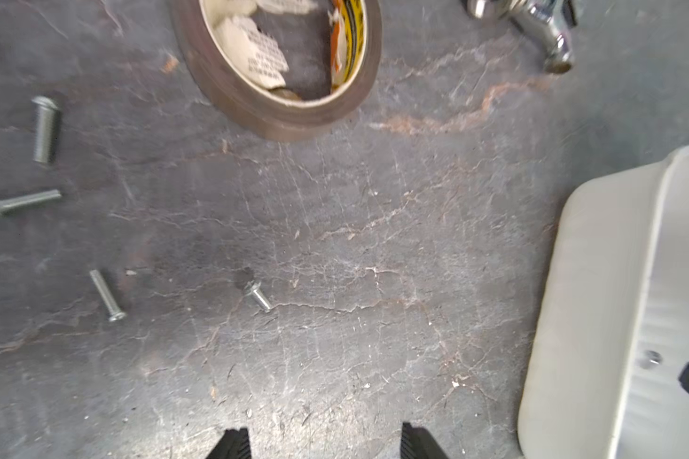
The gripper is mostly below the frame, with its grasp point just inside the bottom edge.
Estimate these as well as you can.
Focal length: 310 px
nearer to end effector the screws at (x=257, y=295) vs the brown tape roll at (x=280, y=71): the screws
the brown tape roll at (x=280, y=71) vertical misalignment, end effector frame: up by 10 cm
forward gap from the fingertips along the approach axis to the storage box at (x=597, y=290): 12 cm
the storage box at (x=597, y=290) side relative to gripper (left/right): right
